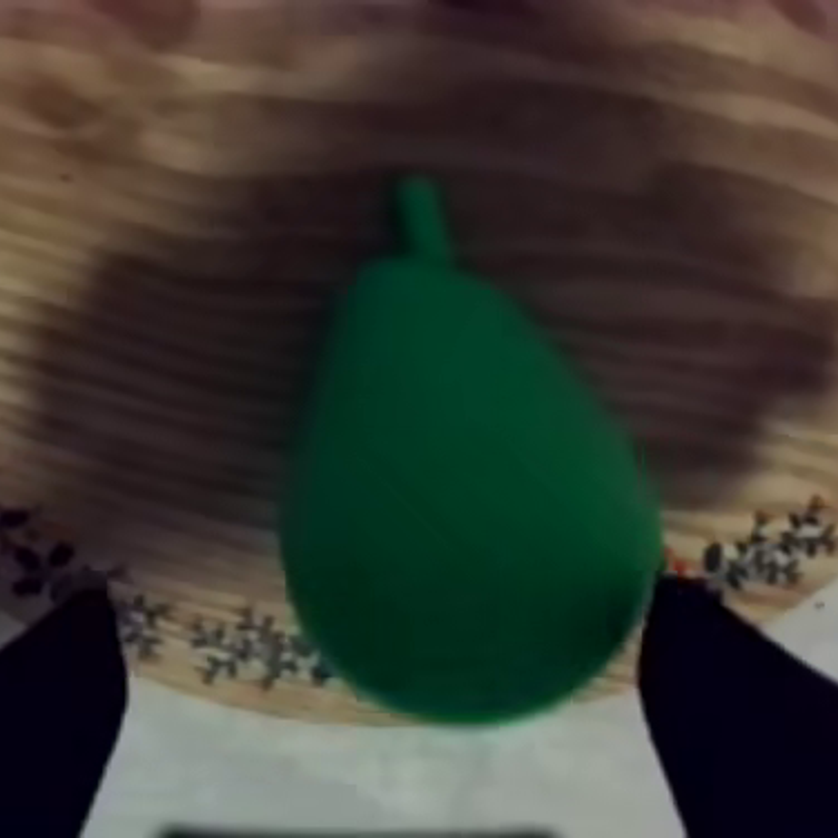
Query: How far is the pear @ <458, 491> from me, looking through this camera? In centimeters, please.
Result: approximately 12.6 cm
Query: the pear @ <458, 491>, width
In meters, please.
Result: approximately 0.059 m
